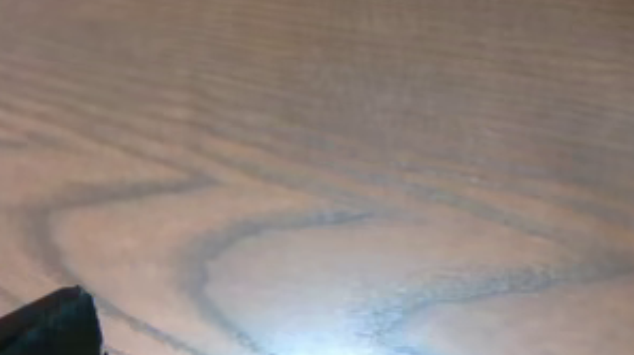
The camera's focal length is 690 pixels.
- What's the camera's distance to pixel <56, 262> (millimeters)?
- Close to 374 mm.
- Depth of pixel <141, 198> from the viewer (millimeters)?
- Around 358 mm.
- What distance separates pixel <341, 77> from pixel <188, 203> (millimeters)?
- Somewhere around 95 mm.
